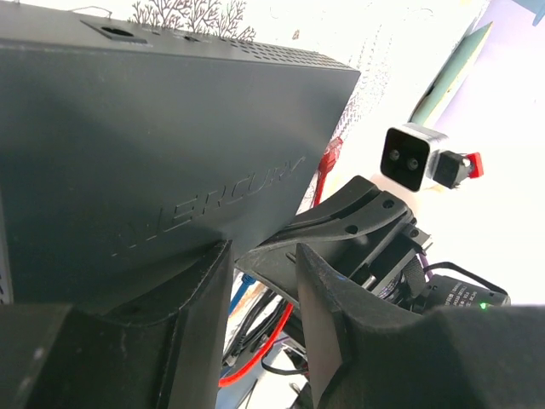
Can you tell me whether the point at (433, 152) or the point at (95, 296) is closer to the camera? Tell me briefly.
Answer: Looks like the point at (95, 296).
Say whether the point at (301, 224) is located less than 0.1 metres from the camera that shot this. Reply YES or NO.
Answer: NO
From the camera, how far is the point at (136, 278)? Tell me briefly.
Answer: Maybe 0.107 metres.
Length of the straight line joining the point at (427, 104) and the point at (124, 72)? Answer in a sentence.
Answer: That's roughly 0.575 metres.
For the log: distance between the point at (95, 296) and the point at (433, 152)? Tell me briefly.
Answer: Close to 0.221 metres.
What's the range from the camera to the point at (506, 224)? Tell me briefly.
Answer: Roughly 0.635 metres.
